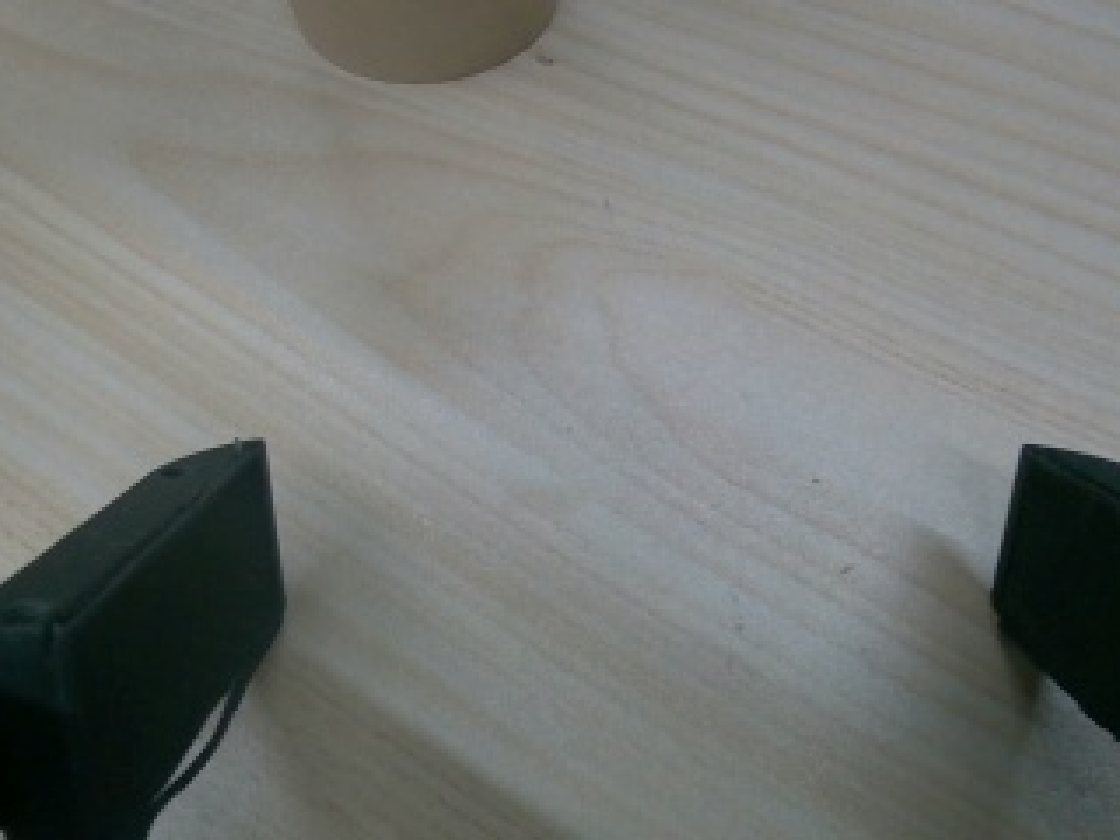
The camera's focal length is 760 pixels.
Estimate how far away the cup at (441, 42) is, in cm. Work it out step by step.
Real size ≈ 4.1 cm
Endpoints: (309, 42), (530, 42)
Size in pixels = 530 - 309 = 221 px
Depth = focal length * real size / size in pixels = 760 * 4.1 / 221 = 14.1 cm
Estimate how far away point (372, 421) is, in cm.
10.9
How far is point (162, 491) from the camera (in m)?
0.069
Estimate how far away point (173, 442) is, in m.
0.108
